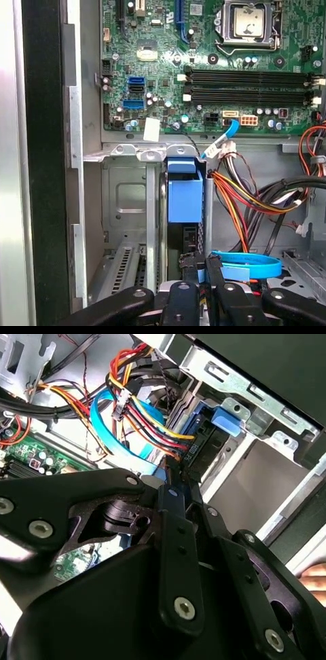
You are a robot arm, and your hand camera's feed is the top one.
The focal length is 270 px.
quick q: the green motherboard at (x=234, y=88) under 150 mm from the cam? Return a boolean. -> False
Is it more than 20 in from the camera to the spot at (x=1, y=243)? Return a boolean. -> False
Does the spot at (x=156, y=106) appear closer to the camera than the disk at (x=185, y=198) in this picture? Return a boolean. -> False
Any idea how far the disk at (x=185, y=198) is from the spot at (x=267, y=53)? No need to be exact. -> 22 cm
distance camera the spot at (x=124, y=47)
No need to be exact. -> 29 cm
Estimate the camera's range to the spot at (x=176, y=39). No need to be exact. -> 29 cm
